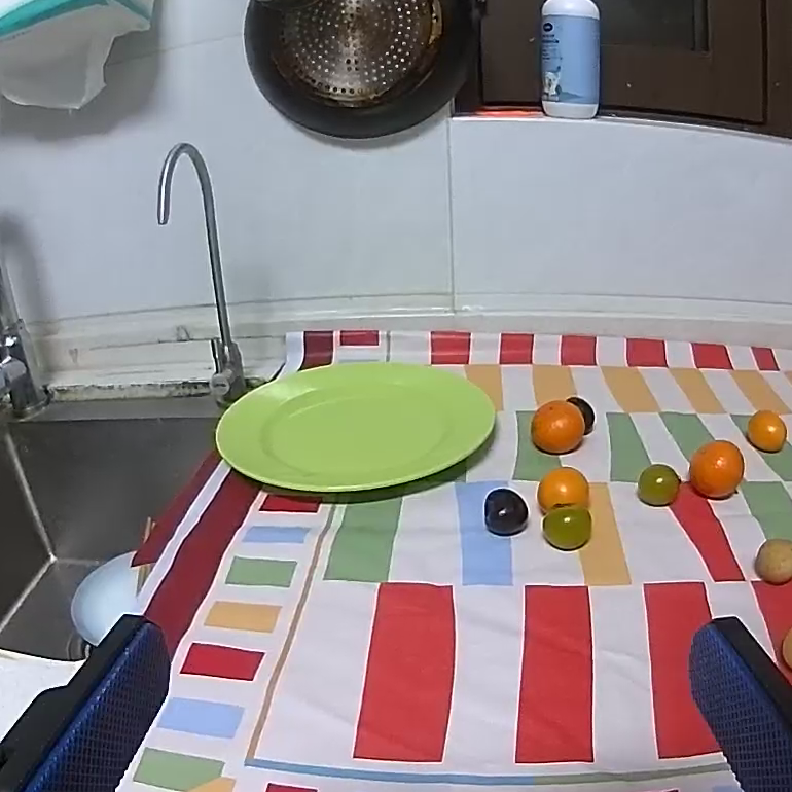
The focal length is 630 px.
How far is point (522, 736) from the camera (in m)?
0.255
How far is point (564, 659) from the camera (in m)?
0.294
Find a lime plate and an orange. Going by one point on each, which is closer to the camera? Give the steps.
Lime plate: at (330, 427), depth ~ 51.6 cm
Orange: at (719, 464), depth ~ 39.7 cm
Compare the depths: 39.7 < 51.6
Closer: orange
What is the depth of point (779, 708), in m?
0.076
